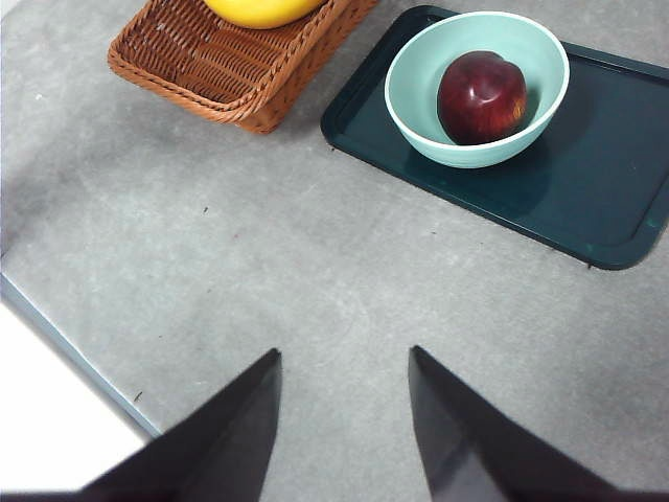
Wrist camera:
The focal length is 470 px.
**Question:** Fingertips: closer than 37 centimetres to the plum?
**Answer:** Yes.

**Question:** Align with the basket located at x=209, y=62: left or right?
**Answer:** Left.

**Question:** What is the depth gap between the gripper fingertips and the basket, along the approach direction only, in cm?
**Answer:** 40.5 centimetres.

